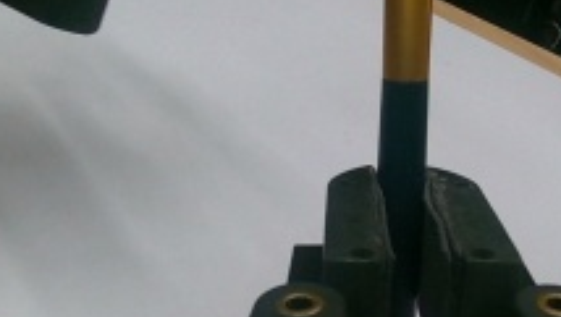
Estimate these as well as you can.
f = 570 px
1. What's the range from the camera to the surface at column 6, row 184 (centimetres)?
24.4 centimetres
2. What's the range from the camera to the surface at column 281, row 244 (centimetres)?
22.8 centimetres
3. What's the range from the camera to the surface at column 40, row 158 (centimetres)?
26.0 centimetres
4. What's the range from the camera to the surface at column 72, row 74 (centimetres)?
32.5 centimetres
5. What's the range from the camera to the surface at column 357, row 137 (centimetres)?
30.5 centimetres
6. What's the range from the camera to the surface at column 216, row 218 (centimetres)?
23.8 centimetres
